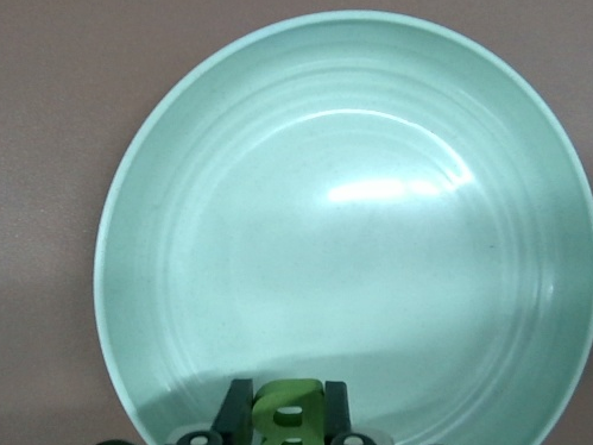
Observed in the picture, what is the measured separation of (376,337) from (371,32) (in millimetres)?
122

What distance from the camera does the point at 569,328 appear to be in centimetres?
18.9

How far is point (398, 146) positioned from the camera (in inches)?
7.73

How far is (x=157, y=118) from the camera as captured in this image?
157 mm

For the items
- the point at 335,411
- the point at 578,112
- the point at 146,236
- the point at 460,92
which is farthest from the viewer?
the point at 578,112

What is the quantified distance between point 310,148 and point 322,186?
16 mm

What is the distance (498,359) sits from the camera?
20.0cm

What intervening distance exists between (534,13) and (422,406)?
0.613 ft

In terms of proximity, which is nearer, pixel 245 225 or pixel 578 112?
pixel 245 225

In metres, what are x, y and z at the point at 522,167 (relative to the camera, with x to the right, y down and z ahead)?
(0.098, -0.024, 0.196)

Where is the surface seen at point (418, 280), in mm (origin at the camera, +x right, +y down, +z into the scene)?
(53, 25, 197)

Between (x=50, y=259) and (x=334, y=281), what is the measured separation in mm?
111

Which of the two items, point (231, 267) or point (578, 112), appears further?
point (578, 112)

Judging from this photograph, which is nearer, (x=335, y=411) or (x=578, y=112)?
(x=335, y=411)

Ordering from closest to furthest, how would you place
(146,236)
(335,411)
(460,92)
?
1. (335,411)
2. (146,236)
3. (460,92)

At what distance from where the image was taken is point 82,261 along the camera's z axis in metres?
0.18

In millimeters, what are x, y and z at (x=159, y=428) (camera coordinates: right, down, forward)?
(-48, 73, 160)

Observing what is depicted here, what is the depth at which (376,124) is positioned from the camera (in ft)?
0.64

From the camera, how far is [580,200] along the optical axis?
0.613 feet

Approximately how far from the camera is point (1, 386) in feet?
0.57

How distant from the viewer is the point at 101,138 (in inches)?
7.13

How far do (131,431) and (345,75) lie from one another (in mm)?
165

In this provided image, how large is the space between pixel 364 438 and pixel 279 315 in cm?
7.6
